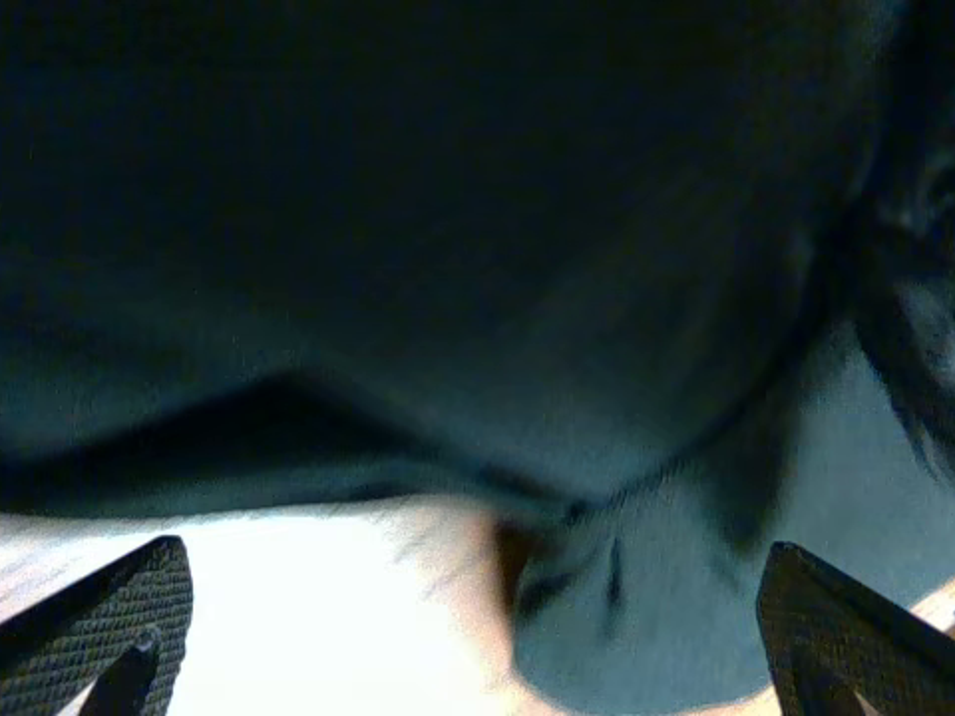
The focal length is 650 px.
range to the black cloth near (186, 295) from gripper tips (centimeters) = 6.1
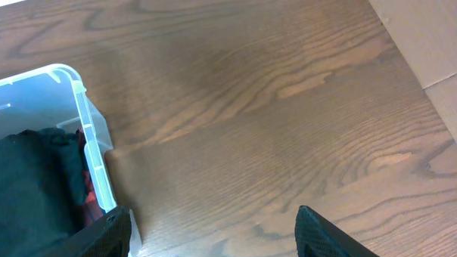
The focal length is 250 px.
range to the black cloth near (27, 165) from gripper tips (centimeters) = 27.7
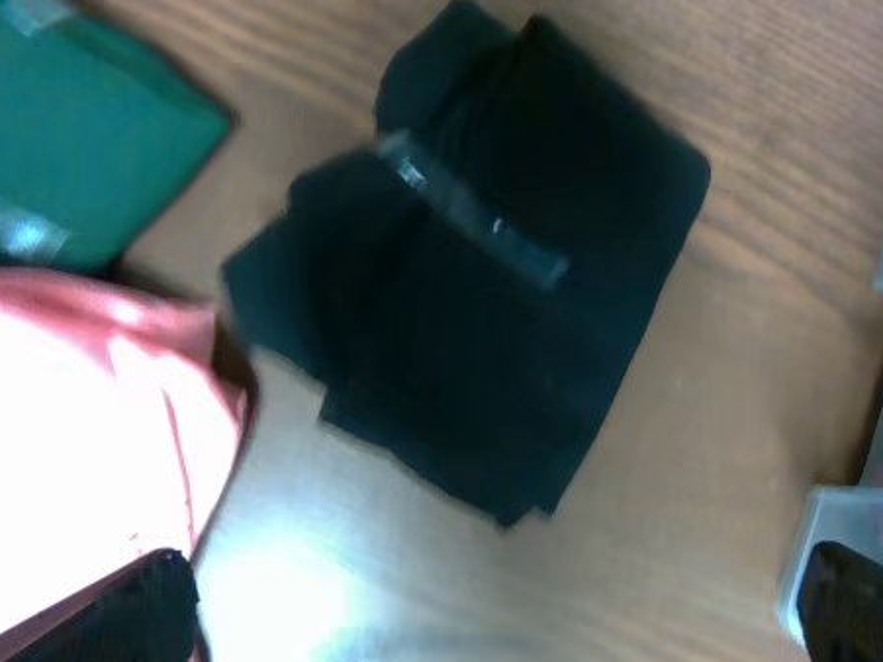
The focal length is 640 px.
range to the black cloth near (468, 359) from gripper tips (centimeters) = 13.5
